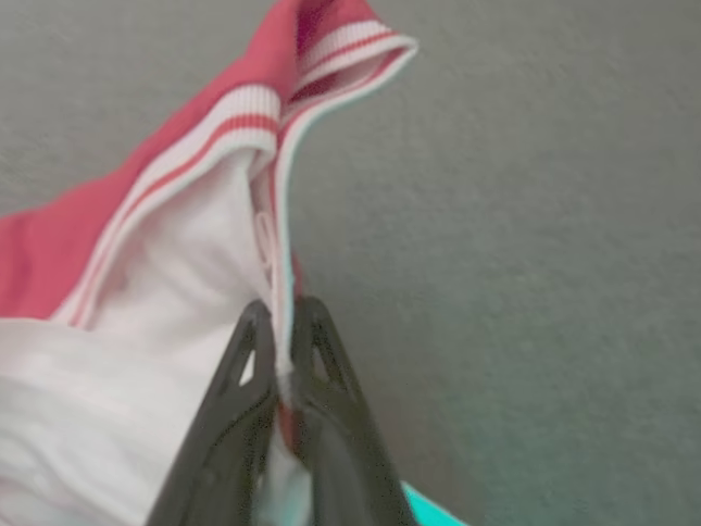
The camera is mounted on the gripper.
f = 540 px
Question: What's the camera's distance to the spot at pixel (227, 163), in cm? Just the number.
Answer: 9.5

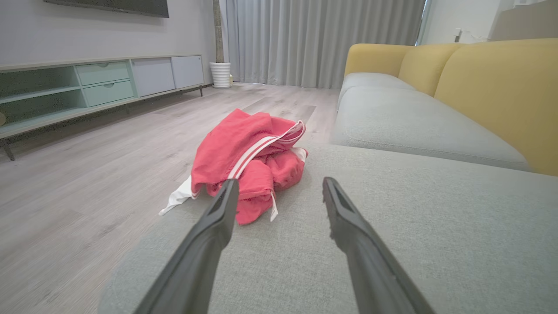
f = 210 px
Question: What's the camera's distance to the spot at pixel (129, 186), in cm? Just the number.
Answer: 99.3

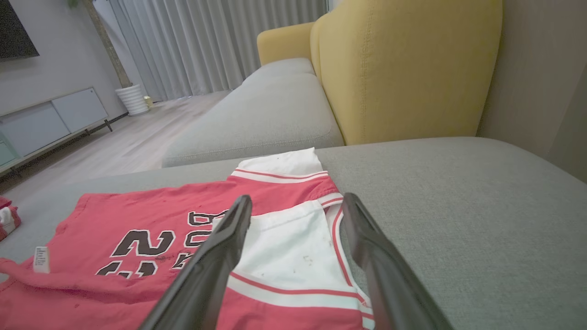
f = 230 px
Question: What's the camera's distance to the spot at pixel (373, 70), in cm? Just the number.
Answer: 48.1

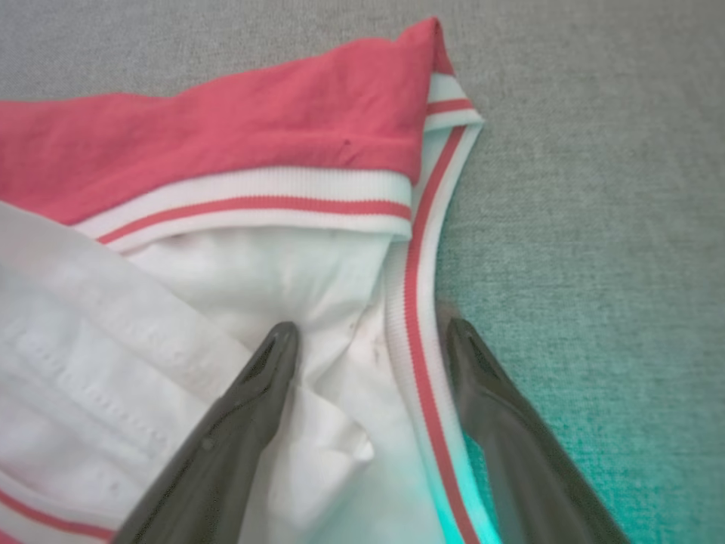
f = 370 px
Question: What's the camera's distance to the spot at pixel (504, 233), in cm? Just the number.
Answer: 10.4

